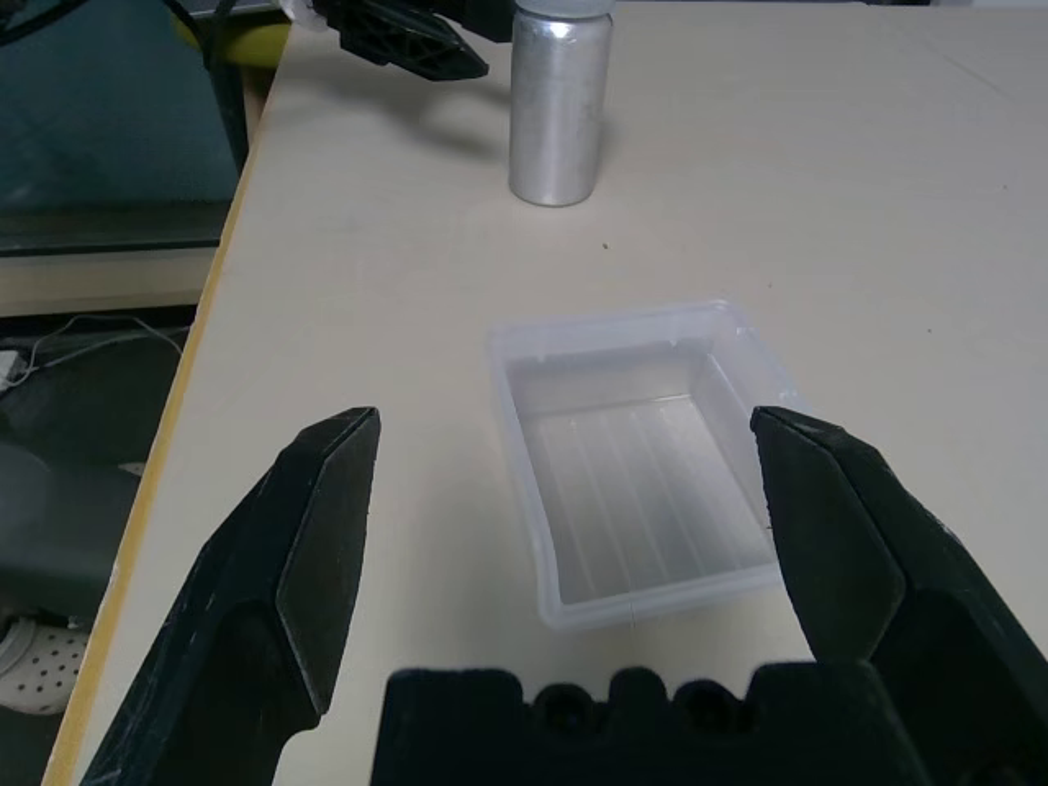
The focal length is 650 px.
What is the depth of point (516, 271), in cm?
33.2
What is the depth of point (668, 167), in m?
0.42
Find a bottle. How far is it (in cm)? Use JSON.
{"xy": [562, 36], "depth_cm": 31.8}
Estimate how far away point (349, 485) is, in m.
0.11
